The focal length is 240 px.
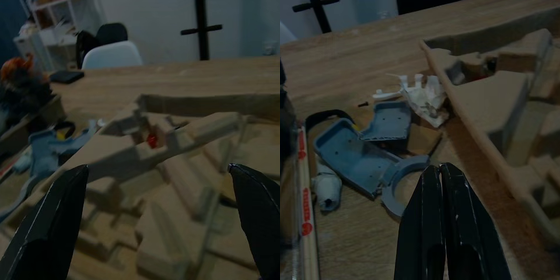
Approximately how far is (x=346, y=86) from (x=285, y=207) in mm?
215

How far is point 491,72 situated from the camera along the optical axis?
1.013 ft

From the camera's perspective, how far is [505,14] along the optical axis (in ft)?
1.640

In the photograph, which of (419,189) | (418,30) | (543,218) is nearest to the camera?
(419,189)

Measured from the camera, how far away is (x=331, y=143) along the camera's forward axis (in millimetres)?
244

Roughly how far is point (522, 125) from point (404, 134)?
0.123 metres

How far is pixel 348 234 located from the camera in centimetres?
19.7

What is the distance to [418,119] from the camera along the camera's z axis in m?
0.287

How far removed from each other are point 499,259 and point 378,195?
0.169 metres

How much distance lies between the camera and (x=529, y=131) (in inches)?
9.58

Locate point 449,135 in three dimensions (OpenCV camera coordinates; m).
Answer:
(0.033, -0.005, 0.266)

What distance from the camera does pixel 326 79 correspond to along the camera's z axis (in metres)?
0.405

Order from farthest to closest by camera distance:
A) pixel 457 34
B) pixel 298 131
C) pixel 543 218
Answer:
pixel 457 34, pixel 298 131, pixel 543 218

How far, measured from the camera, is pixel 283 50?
1.754ft

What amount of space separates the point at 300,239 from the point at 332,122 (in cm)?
15.1

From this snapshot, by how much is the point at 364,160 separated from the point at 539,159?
0.541 ft

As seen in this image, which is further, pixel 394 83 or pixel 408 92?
pixel 394 83

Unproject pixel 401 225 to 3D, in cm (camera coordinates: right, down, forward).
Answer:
(-0.6, 2.6, 7.3)

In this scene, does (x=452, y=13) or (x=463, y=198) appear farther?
(x=452, y=13)

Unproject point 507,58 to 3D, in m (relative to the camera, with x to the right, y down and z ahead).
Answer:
(0.103, -0.096, 0.282)

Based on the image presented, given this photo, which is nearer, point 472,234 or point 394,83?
point 472,234

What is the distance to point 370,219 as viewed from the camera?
20.3cm

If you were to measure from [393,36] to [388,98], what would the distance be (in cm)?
23.3
